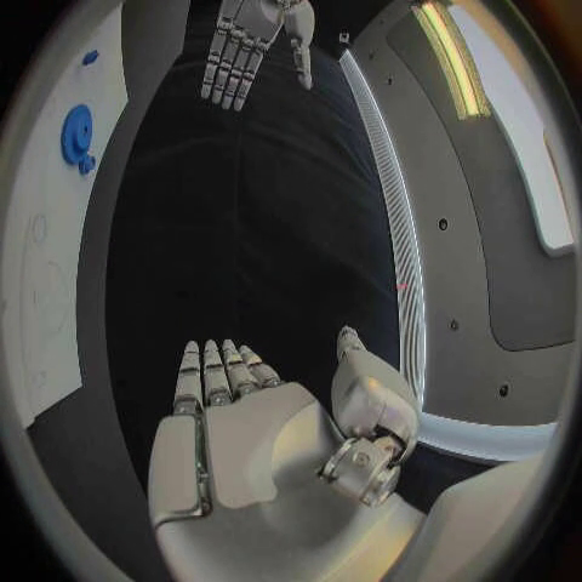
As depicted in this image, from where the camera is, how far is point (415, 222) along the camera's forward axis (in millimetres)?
1199

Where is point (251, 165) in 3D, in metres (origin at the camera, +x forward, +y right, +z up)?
(0.723, -0.180, 0.501)

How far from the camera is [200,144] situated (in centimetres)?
60.2

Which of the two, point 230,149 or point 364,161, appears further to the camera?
point 364,161

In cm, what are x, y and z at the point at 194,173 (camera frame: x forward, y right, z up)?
(58.2, -40.7, 40.7)

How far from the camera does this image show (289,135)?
2.865ft

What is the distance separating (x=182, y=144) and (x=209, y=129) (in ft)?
0.515

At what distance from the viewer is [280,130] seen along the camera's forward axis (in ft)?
2.765

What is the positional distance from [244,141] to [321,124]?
2.509 ft

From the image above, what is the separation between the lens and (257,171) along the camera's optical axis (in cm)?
73.7

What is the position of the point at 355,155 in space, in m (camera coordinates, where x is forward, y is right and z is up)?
(1.248, 0.635, 0.997)

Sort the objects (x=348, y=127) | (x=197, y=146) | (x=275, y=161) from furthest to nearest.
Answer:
(x=348, y=127) > (x=275, y=161) > (x=197, y=146)

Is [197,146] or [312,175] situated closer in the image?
[197,146]

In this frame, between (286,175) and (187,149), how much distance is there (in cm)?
52.8

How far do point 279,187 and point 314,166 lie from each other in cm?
36.5

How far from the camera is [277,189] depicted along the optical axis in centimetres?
75.4

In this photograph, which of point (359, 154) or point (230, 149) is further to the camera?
point (359, 154)

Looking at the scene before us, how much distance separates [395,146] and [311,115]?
1014mm

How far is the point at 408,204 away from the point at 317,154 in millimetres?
1006

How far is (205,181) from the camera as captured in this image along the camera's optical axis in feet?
1.963

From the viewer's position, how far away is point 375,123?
4.616ft

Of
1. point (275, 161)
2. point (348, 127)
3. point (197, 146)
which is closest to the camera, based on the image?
point (197, 146)

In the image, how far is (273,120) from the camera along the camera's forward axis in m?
0.821
